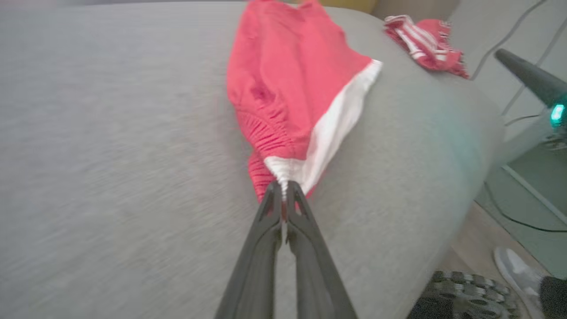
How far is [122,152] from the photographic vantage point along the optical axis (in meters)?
0.143

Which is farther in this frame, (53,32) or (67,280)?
(53,32)

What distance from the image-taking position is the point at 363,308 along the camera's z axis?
0.149 metres

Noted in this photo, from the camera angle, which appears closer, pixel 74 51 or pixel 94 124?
pixel 94 124

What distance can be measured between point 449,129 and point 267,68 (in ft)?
0.991

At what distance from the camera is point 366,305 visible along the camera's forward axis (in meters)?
0.152

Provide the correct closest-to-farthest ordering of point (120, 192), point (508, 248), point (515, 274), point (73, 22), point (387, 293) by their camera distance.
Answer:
point (120, 192), point (387, 293), point (73, 22), point (515, 274), point (508, 248)

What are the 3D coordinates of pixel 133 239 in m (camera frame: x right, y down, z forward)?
(-0.084, 0.040, 0.120)

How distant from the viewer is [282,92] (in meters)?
0.165

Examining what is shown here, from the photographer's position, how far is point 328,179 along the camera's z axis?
187 millimetres

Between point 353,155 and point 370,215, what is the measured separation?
0.198ft

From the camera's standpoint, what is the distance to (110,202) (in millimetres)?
126

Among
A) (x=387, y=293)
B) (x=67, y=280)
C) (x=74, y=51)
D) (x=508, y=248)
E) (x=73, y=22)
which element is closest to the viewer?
(x=67, y=280)

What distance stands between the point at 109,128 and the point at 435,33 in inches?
23.15

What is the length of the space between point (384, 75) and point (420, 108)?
75 mm

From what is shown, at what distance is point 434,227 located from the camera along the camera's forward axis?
0.214 m

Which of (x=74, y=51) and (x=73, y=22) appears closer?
(x=74, y=51)

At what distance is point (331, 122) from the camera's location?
176mm

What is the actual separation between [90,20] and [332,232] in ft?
1.103

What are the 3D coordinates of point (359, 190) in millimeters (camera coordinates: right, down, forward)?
(68, 19, 194)

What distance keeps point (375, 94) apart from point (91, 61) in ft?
1.033

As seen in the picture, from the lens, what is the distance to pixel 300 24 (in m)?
0.261

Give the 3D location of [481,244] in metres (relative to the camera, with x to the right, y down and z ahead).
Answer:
(0.725, 0.276, 0.762)
